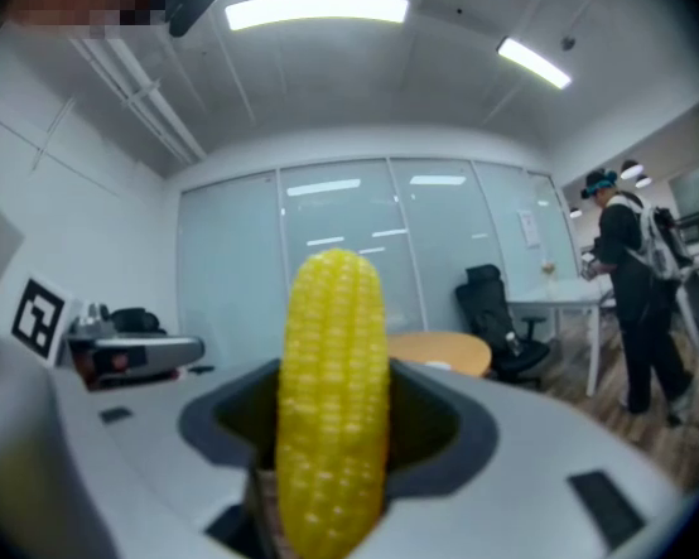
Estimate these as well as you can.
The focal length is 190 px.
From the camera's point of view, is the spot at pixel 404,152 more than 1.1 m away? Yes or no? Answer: Yes.
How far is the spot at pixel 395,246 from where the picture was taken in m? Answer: Approx. 1.61 m.
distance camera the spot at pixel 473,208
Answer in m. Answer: Approx. 1.73 m.
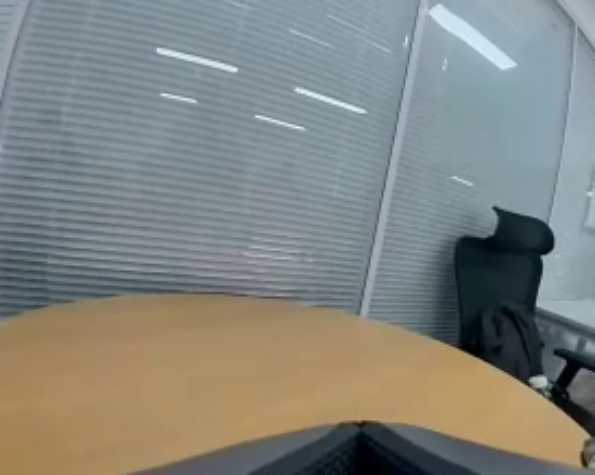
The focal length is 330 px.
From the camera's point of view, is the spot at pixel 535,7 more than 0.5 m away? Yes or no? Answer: Yes.
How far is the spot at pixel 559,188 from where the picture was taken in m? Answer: Approx. 1.39 m.
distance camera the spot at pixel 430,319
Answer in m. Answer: Approx. 1.18 m.
